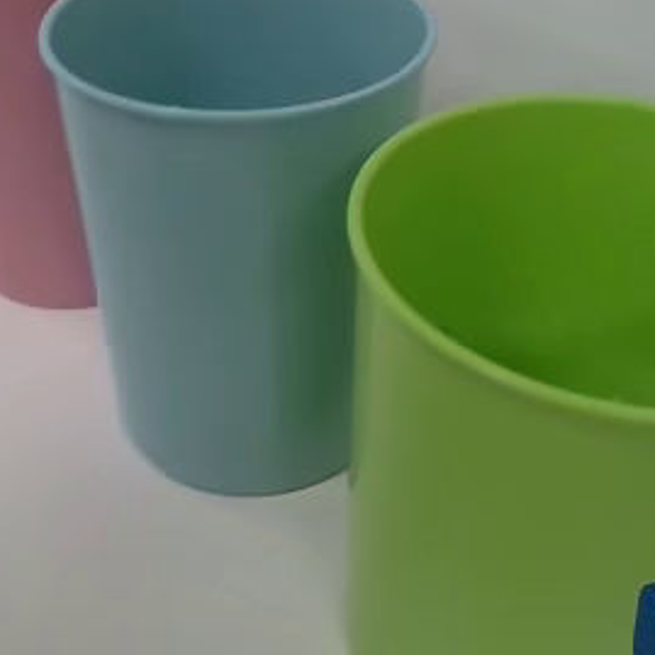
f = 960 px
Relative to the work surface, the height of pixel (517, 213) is 17.3 centimeters.
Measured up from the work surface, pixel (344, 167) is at 19.2 centimeters.
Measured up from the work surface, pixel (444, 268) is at 15.1 centimeters.
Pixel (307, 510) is 0.0 centimeters above the work surface.
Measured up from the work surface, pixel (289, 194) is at 18.4 centimeters.
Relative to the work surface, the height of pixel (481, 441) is 19.3 centimeters.
